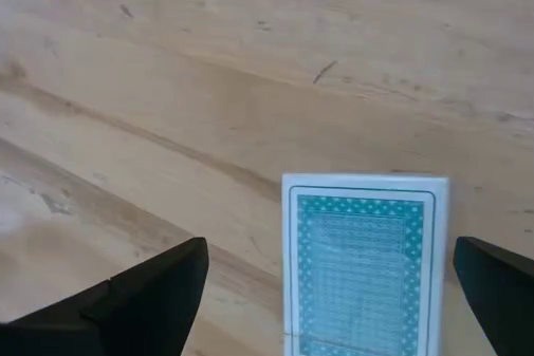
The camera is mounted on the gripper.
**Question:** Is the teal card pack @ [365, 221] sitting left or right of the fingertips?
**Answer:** right

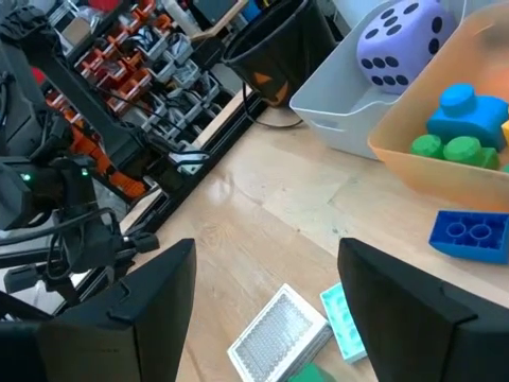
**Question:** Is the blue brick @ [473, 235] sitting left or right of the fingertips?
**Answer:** right

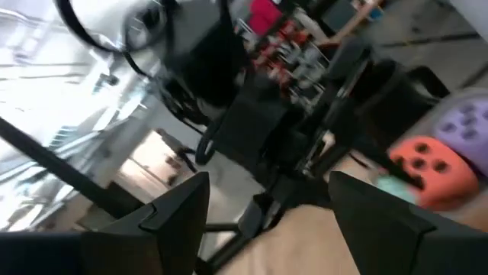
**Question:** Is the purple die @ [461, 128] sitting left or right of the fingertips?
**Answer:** right

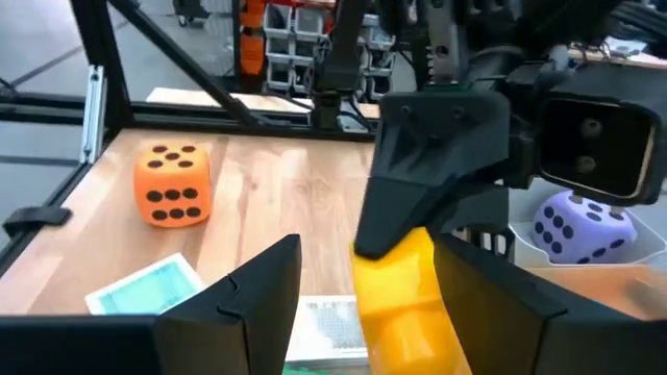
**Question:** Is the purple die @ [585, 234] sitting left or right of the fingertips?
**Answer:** right

